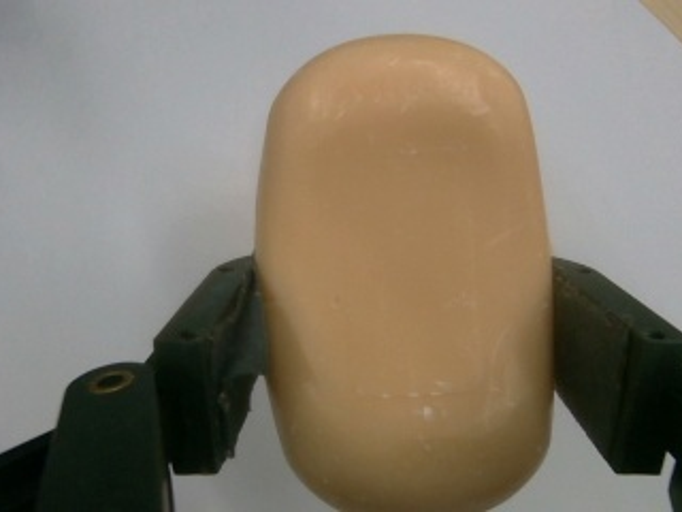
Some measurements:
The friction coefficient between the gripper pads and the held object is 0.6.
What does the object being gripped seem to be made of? Soap, by the look of it.
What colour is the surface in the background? Pale grey or white.
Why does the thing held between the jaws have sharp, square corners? It doesn't; its corners are rounded.
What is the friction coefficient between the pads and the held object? 0.6
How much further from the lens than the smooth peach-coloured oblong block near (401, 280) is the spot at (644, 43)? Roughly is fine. 21 cm
